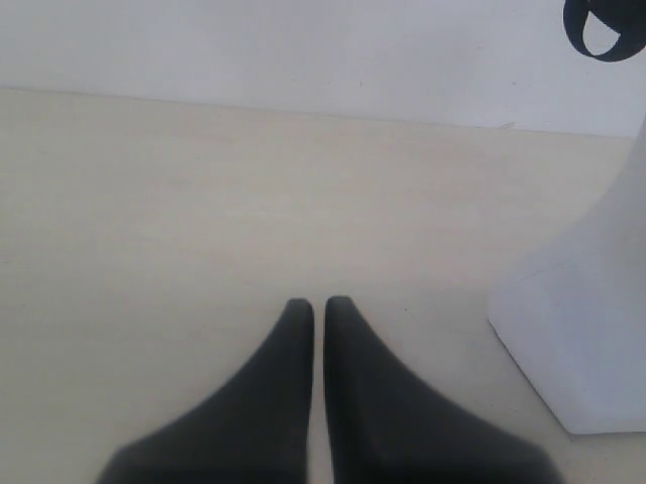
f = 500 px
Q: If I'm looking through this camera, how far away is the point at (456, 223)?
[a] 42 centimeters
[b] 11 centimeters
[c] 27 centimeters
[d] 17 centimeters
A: a
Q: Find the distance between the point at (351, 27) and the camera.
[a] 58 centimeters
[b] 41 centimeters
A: a
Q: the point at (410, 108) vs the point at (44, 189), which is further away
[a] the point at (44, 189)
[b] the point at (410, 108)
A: b
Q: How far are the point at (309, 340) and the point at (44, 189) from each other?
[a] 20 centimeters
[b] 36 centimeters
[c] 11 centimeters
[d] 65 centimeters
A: b
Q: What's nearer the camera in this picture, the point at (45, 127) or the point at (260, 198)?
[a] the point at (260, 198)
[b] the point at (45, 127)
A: a
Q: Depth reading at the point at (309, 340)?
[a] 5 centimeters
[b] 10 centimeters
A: b
